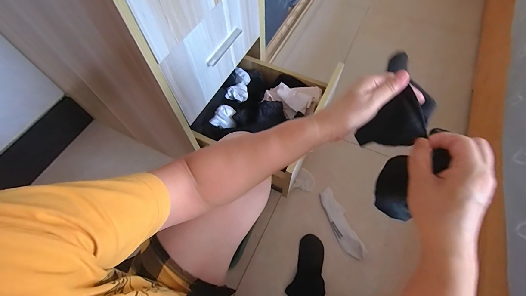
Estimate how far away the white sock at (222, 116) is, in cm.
68.3
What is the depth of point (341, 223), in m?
0.736
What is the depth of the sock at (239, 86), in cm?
78.3
